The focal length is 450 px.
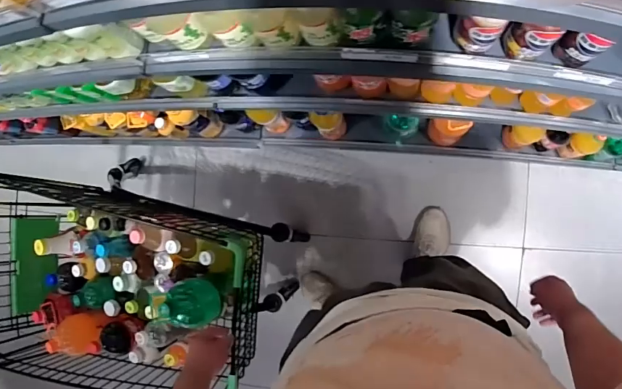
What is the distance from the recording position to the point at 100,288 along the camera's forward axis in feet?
3.400

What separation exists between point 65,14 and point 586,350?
0.808 m

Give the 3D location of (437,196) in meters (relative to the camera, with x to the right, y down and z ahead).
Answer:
(0.420, 0.006, 1.452)

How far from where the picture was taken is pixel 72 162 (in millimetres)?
1627

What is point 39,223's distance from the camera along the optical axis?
1028mm

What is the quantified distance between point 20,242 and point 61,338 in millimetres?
266

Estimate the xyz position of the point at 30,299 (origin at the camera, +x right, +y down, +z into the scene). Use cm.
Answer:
(-74.5, 26.1, 98.1)

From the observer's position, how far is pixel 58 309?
3.235 feet

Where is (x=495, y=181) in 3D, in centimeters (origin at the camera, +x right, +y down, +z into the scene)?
(62.6, -4.9, 142.9)

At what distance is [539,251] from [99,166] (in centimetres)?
163.3

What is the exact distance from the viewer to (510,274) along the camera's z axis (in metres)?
1.395

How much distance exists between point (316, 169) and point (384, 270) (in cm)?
39.8

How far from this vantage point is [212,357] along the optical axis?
694mm

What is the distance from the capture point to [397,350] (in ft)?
1.169

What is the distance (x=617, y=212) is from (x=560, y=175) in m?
0.275

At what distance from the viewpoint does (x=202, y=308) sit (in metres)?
0.863

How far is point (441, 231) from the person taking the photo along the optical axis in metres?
1.387

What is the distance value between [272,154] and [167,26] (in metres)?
0.898
